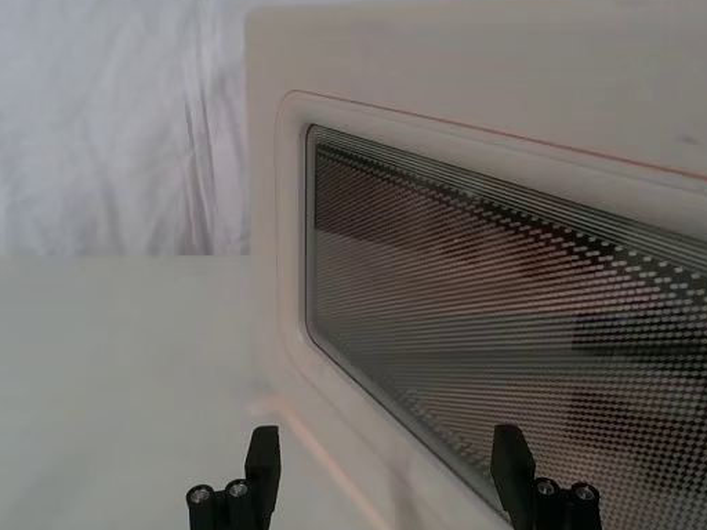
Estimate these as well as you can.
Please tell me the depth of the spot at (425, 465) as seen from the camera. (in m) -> 0.246 m
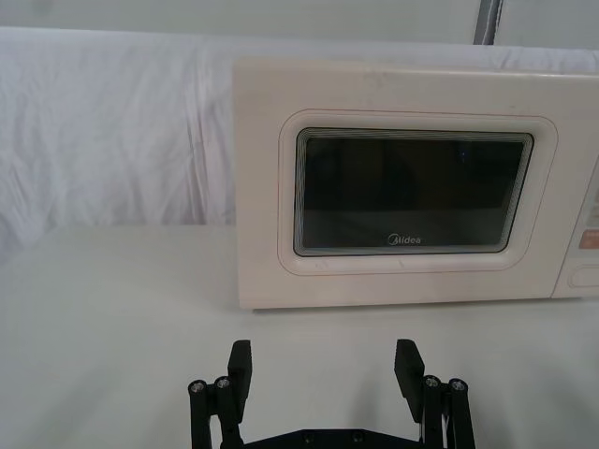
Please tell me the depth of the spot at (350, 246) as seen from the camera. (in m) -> 0.376 m
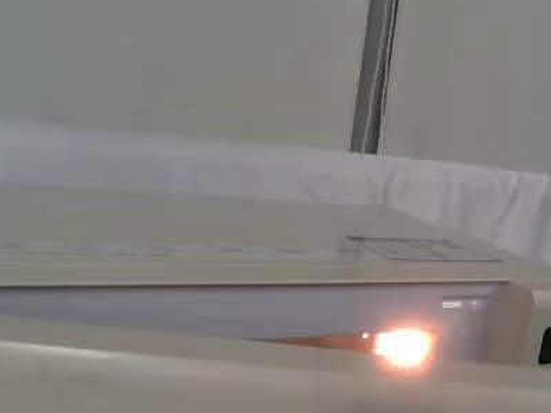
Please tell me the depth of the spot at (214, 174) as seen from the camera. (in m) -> 0.580 m
